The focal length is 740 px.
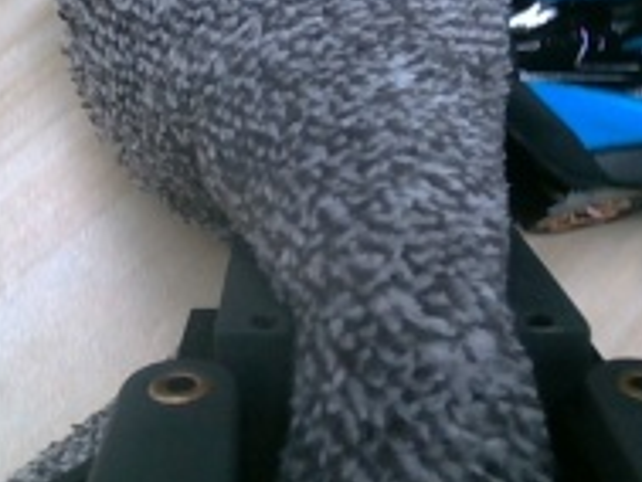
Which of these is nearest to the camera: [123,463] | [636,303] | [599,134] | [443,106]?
[123,463]

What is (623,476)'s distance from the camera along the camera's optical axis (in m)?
0.062

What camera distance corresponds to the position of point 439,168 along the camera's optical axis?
7.9cm

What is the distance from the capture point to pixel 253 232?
0.086m

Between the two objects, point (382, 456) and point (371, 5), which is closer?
point (382, 456)

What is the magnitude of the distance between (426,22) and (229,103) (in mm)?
25

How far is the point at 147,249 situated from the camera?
0.126 m

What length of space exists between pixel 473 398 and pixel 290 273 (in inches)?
0.94

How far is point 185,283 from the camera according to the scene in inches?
4.95

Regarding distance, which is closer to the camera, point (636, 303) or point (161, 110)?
point (161, 110)

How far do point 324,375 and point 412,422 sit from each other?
1.0cm

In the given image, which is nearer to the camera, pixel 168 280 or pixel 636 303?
pixel 168 280

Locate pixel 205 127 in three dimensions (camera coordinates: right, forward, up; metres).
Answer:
(-0.014, 0.088, 0.014)

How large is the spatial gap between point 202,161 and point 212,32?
0.051 feet

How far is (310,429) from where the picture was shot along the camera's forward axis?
7.1 cm

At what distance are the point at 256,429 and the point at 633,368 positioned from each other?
0.039 m

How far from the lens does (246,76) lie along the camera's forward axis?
8.5cm

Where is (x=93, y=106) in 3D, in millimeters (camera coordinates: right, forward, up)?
(-31, 98, 18)

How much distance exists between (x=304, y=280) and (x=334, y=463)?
0.064 ft

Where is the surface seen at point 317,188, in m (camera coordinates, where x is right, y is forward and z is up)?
(0.000, 0.080, 0.006)

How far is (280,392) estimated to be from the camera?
3.09 inches

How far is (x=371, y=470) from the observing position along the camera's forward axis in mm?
66

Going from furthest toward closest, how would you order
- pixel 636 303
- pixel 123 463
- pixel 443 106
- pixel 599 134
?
pixel 636 303 > pixel 599 134 > pixel 443 106 > pixel 123 463
